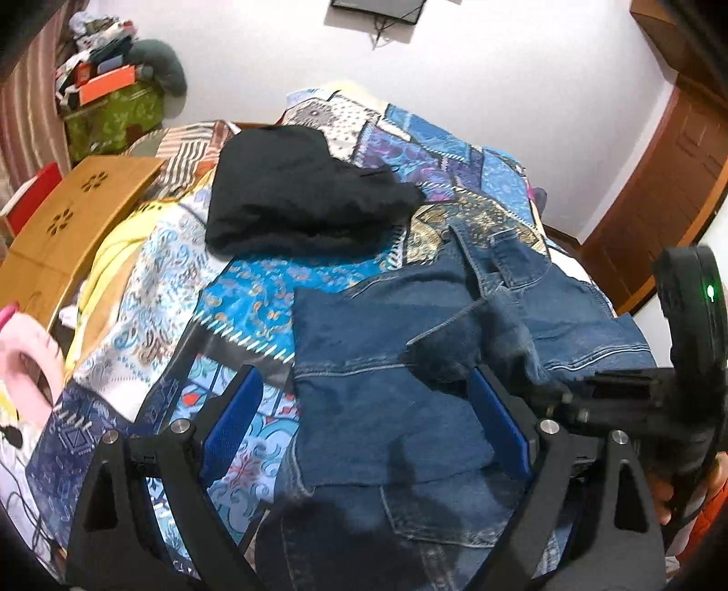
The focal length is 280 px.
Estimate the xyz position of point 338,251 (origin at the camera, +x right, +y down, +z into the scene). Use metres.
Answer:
(-0.035, -0.055, 0.360)

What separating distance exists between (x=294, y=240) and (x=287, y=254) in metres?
0.023

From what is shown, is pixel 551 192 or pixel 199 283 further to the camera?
pixel 551 192

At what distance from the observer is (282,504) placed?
140mm

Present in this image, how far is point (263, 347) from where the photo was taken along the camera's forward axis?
26.0 centimetres

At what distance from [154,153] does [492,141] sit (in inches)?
64.24

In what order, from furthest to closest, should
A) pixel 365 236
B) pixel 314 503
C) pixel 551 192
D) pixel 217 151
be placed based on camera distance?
pixel 551 192
pixel 217 151
pixel 365 236
pixel 314 503

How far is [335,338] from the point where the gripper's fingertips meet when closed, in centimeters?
13.1

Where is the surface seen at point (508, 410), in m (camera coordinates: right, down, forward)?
(0.047, 0.038, 0.077)

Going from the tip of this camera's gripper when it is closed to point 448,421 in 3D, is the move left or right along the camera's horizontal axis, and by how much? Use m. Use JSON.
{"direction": "right", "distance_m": 0.063}

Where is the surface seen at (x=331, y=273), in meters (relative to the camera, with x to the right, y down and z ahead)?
(-0.044, -0.025, 0.358)

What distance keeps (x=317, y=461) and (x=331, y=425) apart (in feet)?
0.104

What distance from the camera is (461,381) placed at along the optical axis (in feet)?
0.715

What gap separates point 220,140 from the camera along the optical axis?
0.680 meters

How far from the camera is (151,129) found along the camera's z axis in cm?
94.0

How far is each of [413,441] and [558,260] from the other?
373mm

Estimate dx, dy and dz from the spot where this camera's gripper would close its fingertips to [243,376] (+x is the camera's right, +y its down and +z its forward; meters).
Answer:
(-0.046, -0.003, -0.035)

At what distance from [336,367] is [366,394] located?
39 millimetres

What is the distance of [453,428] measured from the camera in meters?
0.185

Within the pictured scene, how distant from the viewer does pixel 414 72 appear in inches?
40.98

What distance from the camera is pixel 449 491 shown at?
0.146 metres

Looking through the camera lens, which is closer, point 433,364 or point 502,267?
point 433,364

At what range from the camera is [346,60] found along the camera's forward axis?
3.230 feet

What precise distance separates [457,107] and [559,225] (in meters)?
1.330

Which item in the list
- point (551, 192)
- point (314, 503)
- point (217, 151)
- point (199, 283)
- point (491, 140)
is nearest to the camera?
point (314, 503)

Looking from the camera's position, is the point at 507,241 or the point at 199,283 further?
the point at 507,241

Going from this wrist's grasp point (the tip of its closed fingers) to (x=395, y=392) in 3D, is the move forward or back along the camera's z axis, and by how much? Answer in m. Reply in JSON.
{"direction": "forward", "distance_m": 0.081}
